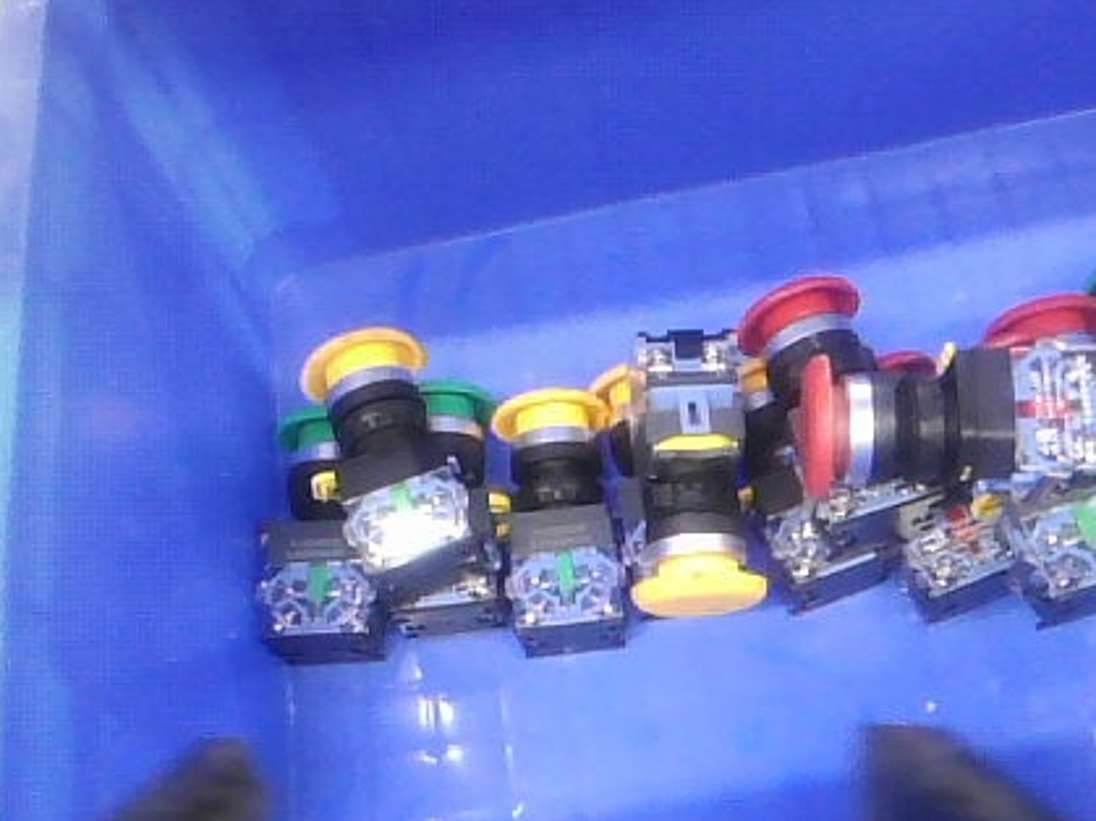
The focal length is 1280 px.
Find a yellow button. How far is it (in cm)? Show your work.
Position in the image: (691, 586)
Endpoints: (636, 584), (767, 584)
Span in pixels = 767 - 636 = 131 px
Actual span ~ 3.6 cm
Distance from the camera = focal length * actual span / span in pixels = 1280 * 3.6 / 131 = 35.2 cm
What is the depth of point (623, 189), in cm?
45.7
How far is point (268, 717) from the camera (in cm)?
38.8
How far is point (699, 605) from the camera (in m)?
0.366
